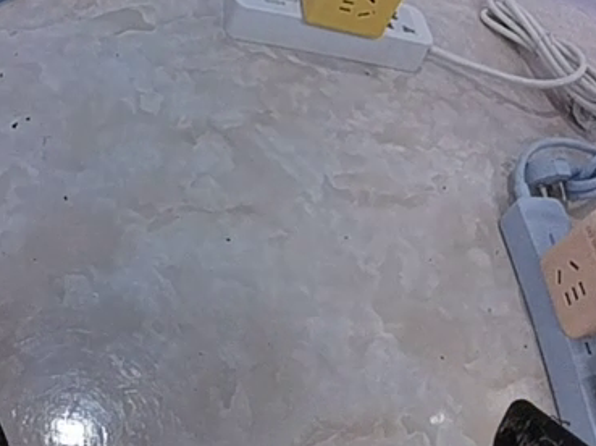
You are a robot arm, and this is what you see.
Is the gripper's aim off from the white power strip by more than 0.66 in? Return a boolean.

True

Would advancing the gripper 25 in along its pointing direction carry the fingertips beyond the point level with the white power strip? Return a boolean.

True

